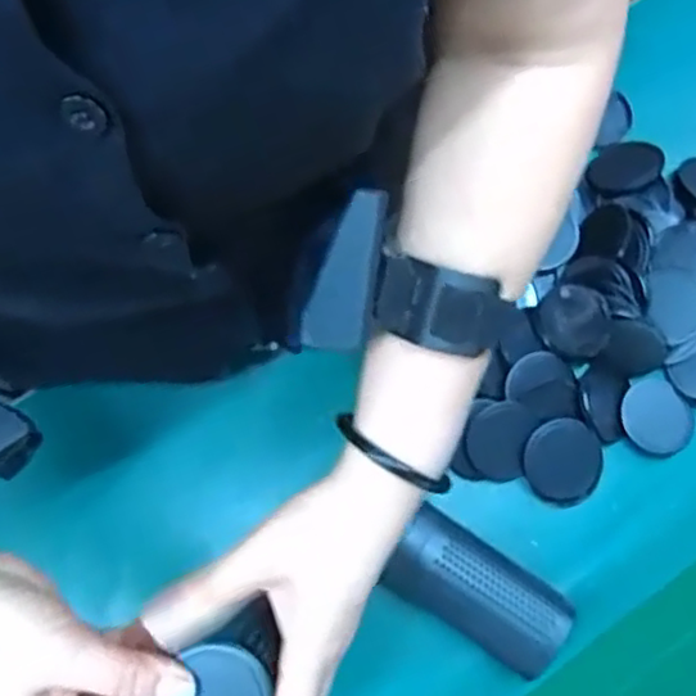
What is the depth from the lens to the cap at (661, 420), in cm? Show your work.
Edges: (631, 382), (685, 446)
Actual span parallel to the image plane ≈ 5.6 cm
Span in the image = √((685 − 631)² + (446 − 382)²) = 84 px
Focal length ≈ 800 px
Depth = focal length × actual span / span in the image = 800 × 5.6 / 84 = 53.3 cm
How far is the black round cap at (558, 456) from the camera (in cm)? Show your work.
Edges: (562, 418), (562, 506)
Actual span parallel to the image plane ≈ 5.7 cm
Span in the image = 506 − 418 = 88 px
Depth = focal length × actual span / span in the image = 800 × 5.7 / 88 = 51.8 cm
